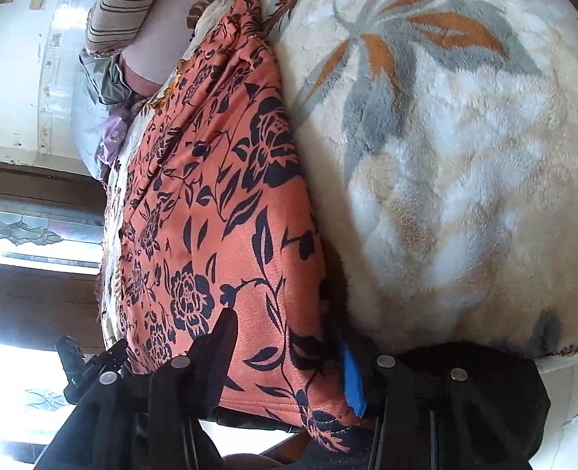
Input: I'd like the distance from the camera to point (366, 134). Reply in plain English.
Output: About 10.0 cm from the camera.
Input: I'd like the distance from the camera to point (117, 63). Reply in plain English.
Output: About 51.3 cm from the camera.
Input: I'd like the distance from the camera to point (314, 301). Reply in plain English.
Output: About 10.4 cm from the camera.
